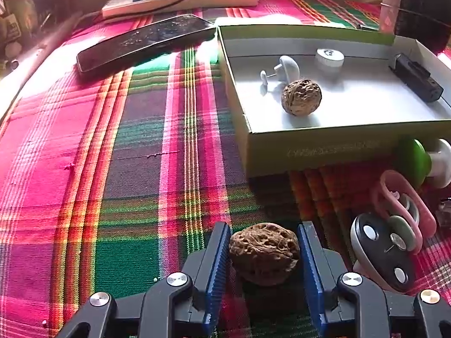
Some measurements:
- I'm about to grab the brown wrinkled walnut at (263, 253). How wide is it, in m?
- I'd estimate 0.028 m.
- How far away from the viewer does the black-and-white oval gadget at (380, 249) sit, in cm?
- I'd say 10.6 cm.
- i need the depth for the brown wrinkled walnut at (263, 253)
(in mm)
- It's roughly 96 mm from the lens.
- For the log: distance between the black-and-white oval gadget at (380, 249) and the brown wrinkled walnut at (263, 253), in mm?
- About 54 mm.
